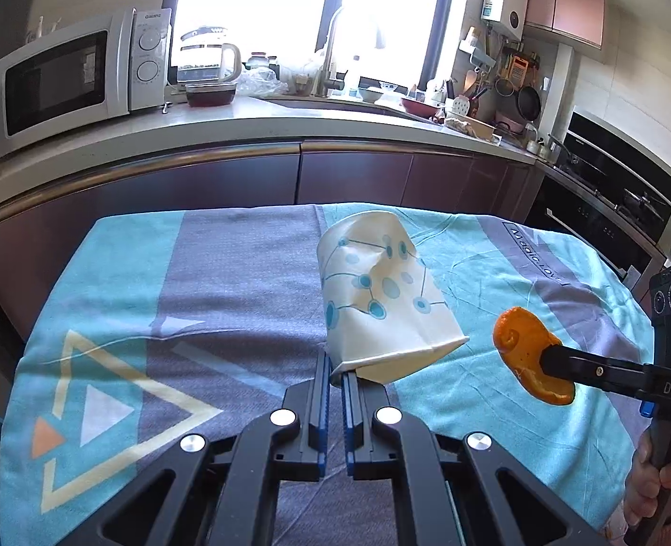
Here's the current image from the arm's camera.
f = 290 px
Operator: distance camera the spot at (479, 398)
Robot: I'd say 7.5 in.
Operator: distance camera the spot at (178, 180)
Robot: I'd say 17.3 in.
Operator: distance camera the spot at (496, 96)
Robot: I'd say 58.7 in.
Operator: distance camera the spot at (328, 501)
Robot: I'd say 4.8 in.
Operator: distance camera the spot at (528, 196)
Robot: I'd say 50.7 in.
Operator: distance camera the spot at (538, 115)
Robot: I'd say 56.0 in.
